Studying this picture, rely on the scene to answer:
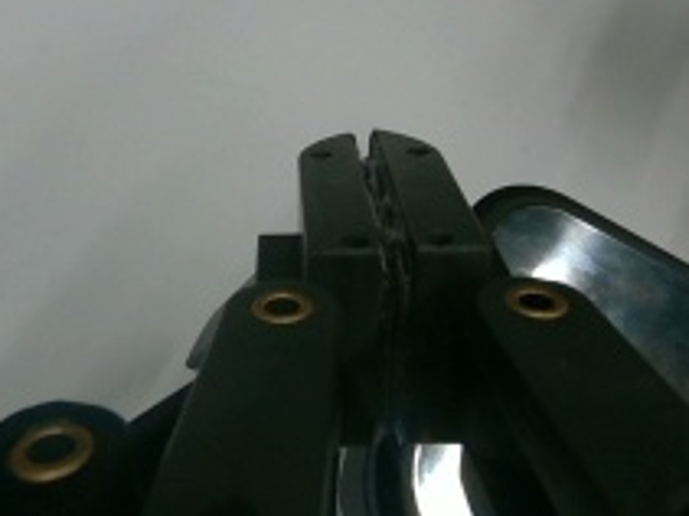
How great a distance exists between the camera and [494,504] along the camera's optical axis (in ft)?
0.25

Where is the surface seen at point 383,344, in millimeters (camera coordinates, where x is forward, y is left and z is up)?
(88, -5, -10)

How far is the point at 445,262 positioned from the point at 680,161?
0.23 m

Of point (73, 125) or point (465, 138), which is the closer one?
point (73, 125)

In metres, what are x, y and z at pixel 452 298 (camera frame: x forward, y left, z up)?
(0.085, -0.013, -0.005)

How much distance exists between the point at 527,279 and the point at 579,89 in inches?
8.52

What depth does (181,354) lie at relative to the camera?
189 millimetres

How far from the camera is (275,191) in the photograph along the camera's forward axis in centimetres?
21.7

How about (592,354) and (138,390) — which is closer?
(592,354)

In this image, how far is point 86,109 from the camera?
20.9 cm

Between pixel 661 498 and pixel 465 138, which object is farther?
pixel 465 138

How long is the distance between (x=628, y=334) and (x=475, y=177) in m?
0.12

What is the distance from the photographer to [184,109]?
21.9 centimetres

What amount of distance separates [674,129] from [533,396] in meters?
0.25

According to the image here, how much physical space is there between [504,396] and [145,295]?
139 mm

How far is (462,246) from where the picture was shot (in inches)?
3.32

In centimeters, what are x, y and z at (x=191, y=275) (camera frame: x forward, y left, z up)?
(19.8, 4.3, -0.5)

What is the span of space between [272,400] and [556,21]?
26.5cm

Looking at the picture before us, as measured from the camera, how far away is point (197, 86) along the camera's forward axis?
224mm

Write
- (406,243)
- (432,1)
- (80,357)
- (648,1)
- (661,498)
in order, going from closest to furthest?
1. (661,498)
2. (406,243)
3. (80,357)
4. (432,1)
5. (648,1)

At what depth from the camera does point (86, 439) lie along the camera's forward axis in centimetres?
6.1

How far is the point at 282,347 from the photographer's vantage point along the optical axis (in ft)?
0.24

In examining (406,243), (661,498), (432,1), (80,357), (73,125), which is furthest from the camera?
(432,1)
